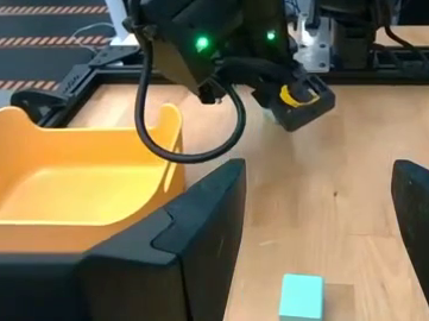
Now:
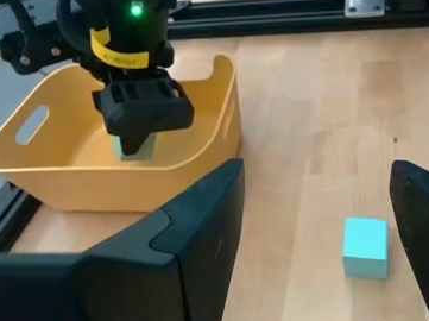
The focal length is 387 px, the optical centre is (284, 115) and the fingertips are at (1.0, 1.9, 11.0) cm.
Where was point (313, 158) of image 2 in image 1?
[254, 211]
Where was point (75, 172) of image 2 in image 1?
out of view
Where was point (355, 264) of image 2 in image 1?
out of view
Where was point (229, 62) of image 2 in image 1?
[176, 111]
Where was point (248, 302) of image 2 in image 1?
out of view
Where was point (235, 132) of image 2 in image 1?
[178, 184]
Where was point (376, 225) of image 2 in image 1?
[313, 281]
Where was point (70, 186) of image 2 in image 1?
out of view
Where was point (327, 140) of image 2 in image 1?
[270, 192]
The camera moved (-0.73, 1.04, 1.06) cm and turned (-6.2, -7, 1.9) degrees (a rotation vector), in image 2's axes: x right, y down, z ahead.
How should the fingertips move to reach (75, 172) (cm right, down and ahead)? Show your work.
Same point in image 1: out of view, so can't triangulate
Depth by eye ≈ 28.5 cm
Right of the camera ≈ -15.6 cm
Down from the camera ≈ 4.3 cm
From the fingertips = (right, down, depth) − fingertips = (-15.6, 4.3, 28.5) − (1.0, 1.9, 11.0) = (-16.6, 2.4, 17.5) cm
If I closed now, would that point be between the fingertips? no
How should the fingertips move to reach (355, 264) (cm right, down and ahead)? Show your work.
Same point in image 1: out of view, so can't triangulate
Depth by eye ≈ 26.3 cm
Right of the camera = (x − centre x) × depth / focal length = (355 − 284) × 26.3 / 387 = 4.8 cm
Down from the camera = (y − centre y) × depth / focal length = (264 − 115) × 26.3 / 387 = 10.1 cm
From the fingertips = (right, down, depth) − fingertips = (4.8, 10.1, 26.3) − (1.0, 1.9, 11.0) = (3.8, 8.2, 15.3) cm
If I closed now, would that point be between the fingertips? no
